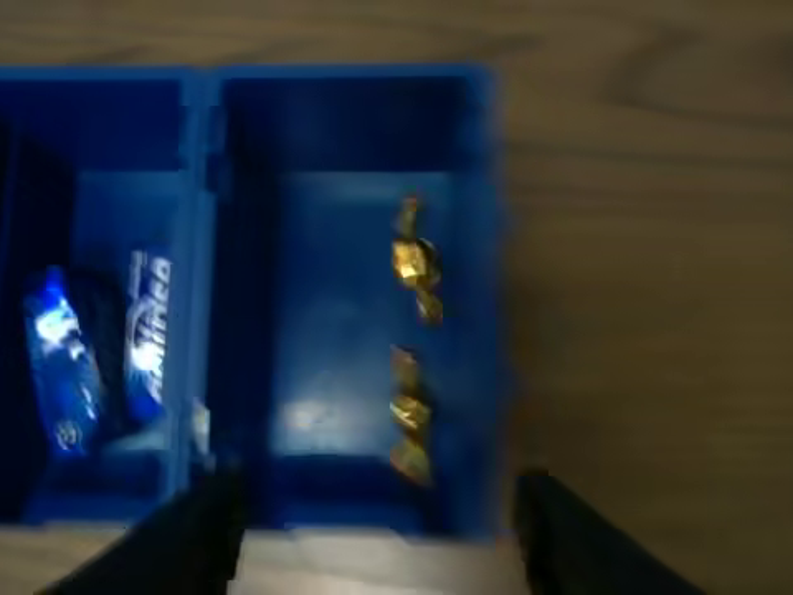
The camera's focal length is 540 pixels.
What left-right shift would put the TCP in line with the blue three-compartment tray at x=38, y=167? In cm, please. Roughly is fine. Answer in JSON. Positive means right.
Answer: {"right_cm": -16}
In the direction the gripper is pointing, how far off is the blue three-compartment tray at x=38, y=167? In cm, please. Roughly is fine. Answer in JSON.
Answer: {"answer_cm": 16}
